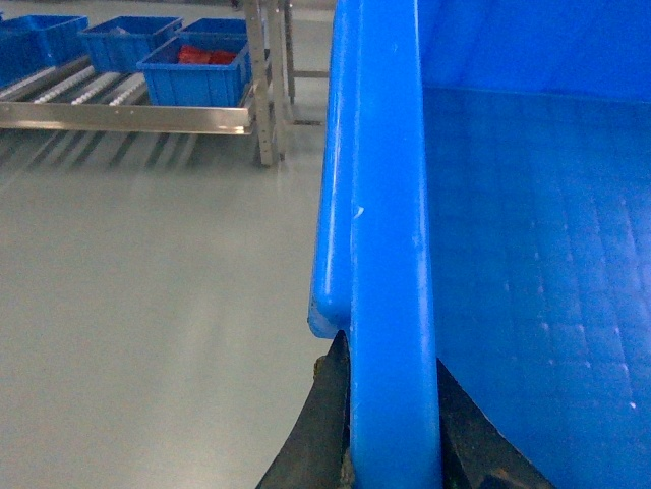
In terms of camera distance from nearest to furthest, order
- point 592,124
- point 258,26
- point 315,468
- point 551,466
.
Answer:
point 315,468
point 551,466
point 592,124
point 258,26

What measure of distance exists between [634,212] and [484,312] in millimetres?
128

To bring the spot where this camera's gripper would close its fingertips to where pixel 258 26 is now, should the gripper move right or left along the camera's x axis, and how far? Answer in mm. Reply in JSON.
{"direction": "left", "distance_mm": 272}

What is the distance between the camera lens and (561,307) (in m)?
0.24

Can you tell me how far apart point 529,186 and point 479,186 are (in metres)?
0.03

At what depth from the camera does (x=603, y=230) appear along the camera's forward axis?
262mm

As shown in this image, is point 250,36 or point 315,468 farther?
point 250,36

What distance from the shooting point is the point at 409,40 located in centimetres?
9.4

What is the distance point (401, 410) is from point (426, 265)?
0.03 m

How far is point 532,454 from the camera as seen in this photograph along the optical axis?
209 millimetres

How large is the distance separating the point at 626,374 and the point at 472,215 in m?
0.12

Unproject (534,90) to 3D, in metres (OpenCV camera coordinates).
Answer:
(0.143, -0.117, 0.291)

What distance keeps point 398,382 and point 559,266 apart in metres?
0.23

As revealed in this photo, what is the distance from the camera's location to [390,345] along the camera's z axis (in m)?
0.07

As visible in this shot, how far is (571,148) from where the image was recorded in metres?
0.28

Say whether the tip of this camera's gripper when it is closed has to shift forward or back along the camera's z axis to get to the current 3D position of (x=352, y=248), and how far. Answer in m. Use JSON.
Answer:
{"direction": "back", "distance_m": 0.022}

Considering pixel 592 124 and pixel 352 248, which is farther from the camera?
pixel 592 124

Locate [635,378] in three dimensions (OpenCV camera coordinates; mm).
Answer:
(170, 70, 231)

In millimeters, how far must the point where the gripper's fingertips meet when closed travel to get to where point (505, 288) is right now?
173

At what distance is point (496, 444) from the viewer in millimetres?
64

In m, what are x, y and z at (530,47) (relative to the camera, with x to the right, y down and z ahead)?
(0.125, -0.132, 0.260)

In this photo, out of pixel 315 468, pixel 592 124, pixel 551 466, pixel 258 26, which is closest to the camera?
pixel 315 468

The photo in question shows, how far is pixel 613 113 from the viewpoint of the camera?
29.4cm

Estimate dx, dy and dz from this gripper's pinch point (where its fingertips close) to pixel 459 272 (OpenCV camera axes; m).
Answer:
(0.067, -0.012, 0.148)

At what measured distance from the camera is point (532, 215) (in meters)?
0.26

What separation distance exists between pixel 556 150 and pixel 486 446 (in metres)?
0.27

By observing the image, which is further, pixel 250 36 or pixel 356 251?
pixel 250 36
